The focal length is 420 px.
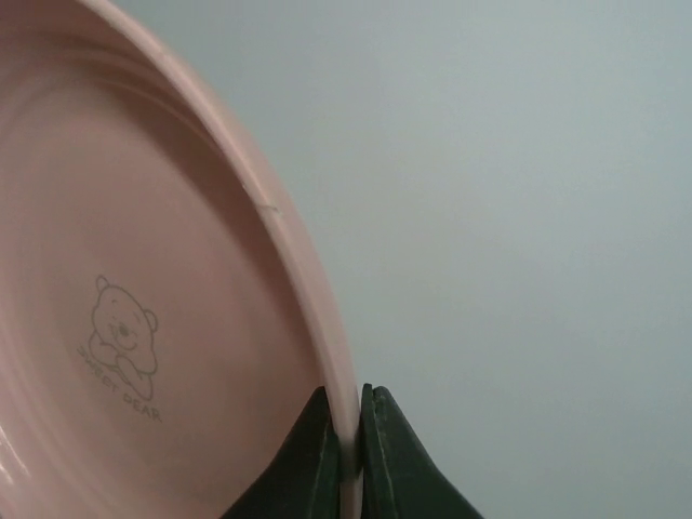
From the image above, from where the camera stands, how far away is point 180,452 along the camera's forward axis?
138mm

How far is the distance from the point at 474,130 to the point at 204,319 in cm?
34.1

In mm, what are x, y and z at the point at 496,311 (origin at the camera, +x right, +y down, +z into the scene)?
(154, 53, 424)

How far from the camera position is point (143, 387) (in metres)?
0.141

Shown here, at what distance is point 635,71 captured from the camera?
348 mm

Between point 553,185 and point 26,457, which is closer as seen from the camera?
point 26,457

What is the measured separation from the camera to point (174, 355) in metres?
0.132

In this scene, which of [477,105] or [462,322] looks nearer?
[477,105]

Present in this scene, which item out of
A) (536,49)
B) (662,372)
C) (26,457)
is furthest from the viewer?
(662,372)

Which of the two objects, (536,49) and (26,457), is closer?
(26,457)

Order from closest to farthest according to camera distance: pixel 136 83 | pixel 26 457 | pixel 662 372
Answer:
pixel 136 83 < pixel 26 457 < pixel 662 372

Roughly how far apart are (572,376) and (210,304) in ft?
1.359

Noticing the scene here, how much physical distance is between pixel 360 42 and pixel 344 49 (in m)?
0.017

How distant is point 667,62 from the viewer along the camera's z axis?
34.1cm

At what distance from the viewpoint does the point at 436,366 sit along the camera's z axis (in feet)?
1.487

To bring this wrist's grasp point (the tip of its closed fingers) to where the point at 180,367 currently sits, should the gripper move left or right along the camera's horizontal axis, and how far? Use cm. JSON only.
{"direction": "left", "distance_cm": 5.3}

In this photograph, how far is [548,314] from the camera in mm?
412

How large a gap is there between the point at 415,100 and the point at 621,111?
0.577 feet

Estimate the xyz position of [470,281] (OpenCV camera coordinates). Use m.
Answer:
(0.128, 0.022, 0.424)

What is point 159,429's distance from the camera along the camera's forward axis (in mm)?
141

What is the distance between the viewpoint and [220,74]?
439 mm

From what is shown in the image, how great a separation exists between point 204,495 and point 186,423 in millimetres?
24

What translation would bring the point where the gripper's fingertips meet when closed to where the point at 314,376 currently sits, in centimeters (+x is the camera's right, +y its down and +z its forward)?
(-0.9, -0.4, 1.3)

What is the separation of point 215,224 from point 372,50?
34.5 centimetres

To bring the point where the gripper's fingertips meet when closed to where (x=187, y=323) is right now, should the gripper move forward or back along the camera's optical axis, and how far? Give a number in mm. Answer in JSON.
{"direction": "forward", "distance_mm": 32}

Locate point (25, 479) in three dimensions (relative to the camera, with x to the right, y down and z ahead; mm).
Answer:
(-114, 79, 150)

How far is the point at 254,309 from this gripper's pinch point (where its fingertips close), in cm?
3.8
